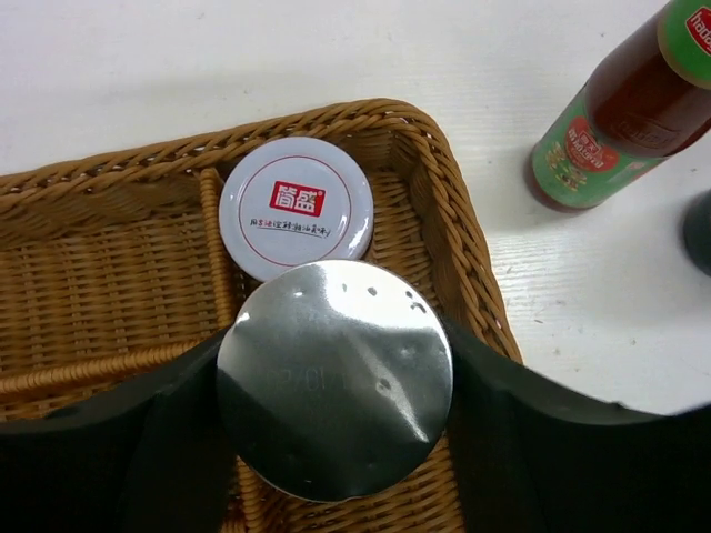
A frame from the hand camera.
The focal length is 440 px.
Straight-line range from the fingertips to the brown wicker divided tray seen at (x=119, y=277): eighteen centimetres.
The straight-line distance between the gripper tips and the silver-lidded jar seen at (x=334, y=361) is five centimetres.
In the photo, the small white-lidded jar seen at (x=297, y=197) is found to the left of the gripper.
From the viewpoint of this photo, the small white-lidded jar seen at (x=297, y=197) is seventeen centimetres away.
